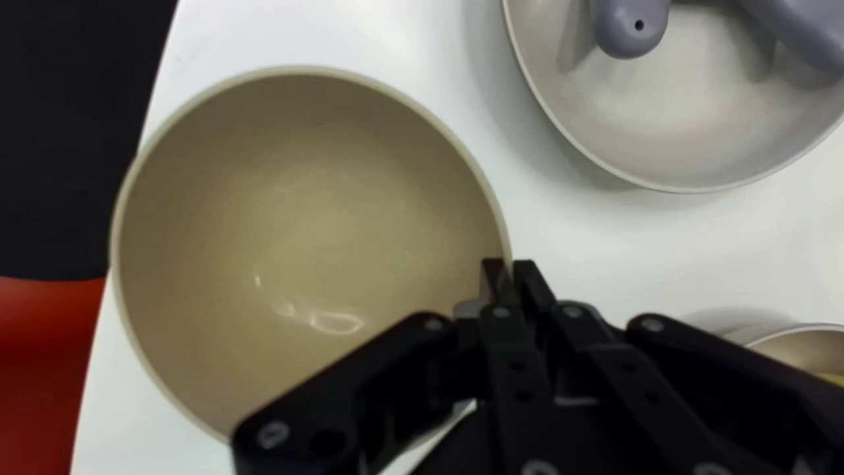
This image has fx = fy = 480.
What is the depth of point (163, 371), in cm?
18.0
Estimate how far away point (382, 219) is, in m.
0.235
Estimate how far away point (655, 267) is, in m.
0.313
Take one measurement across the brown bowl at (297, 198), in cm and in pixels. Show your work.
True span ≈ 13.6 cm
Edges: (121, 320), (451, 132)
Span in the image = √((451 − 121)² + (320 − 132)²) = 380 px
